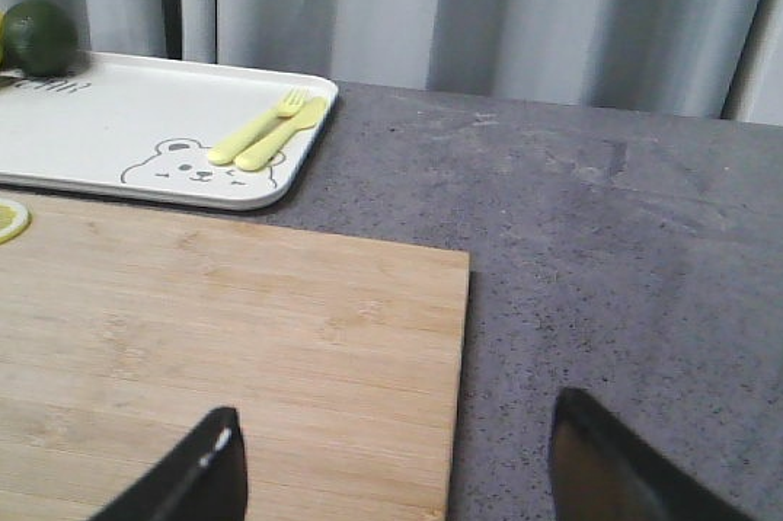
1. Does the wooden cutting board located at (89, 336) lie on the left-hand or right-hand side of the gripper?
left
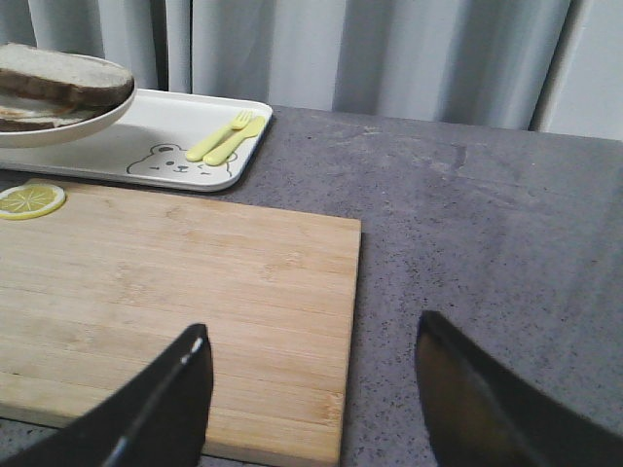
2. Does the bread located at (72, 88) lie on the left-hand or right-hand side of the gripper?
left
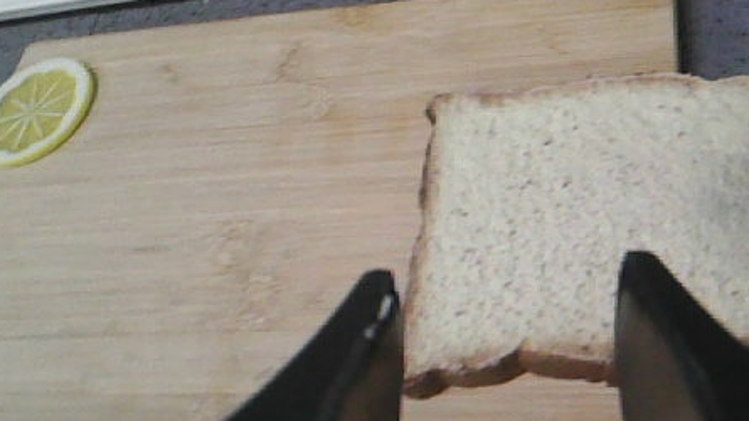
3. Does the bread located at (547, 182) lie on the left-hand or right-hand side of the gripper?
right
